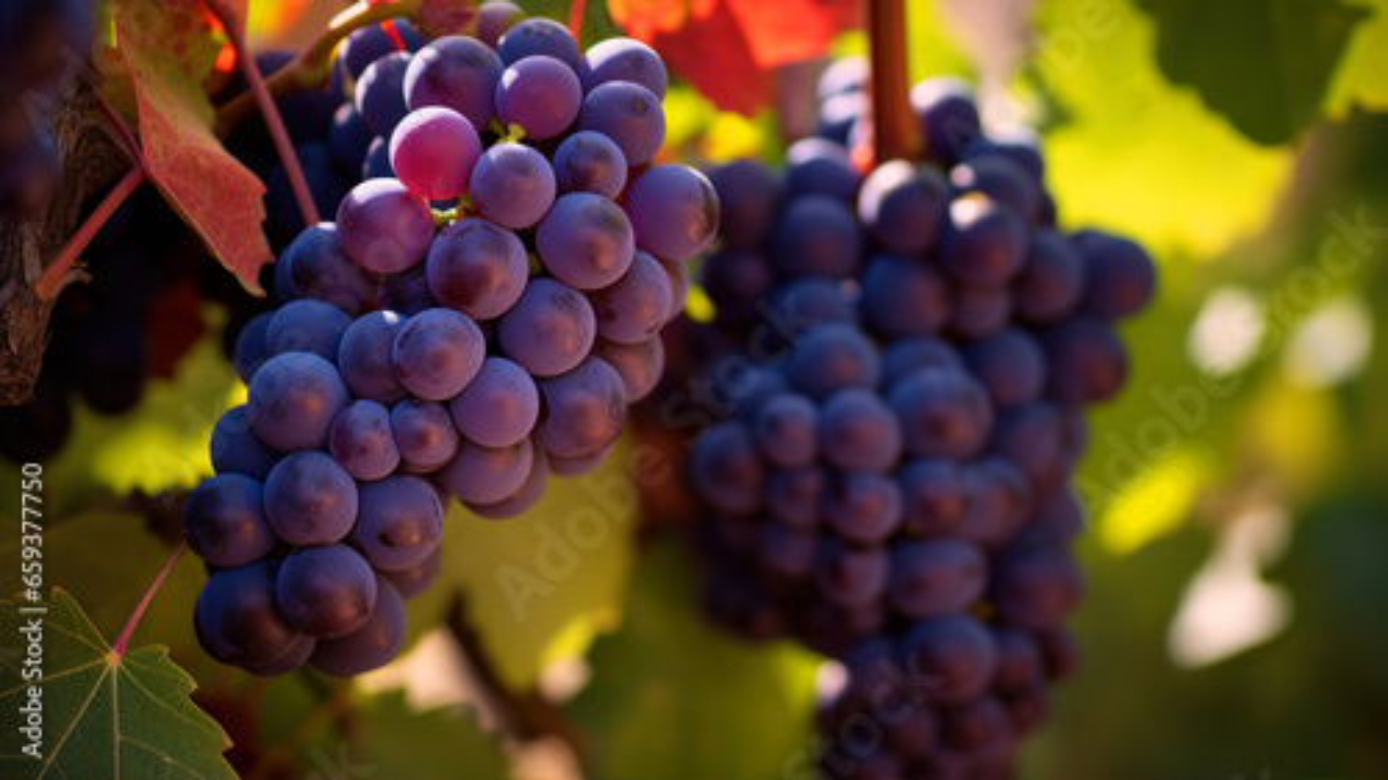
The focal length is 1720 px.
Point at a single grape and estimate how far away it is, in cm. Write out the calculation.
Position in the image: (242, 617)
Edge pixels: (229, 570), (256, 664)
Size in pixels = √((256 − 229)² + (664 − 570)²) = 98 px
Real size ≈ 1.5 cm
Depth = focal length × real size / size in pixels = 1720 × 1.5 / 98 = 26.3 cm
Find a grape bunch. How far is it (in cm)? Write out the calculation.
Position in the image: (906, 423)
Edge pixels: (856, 62), (917, 773)
Size in pixels = √((917 − 856)² + (773 − 62)²) = 714 px
Real size ≈ 15.4 cm
Depth = focal length × real size / size in pixels = 1720 × 15.4 / 714 = 37.1 cm
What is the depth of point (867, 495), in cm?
35.6
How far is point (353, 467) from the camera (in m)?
0.27
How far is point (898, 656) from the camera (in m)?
0.37
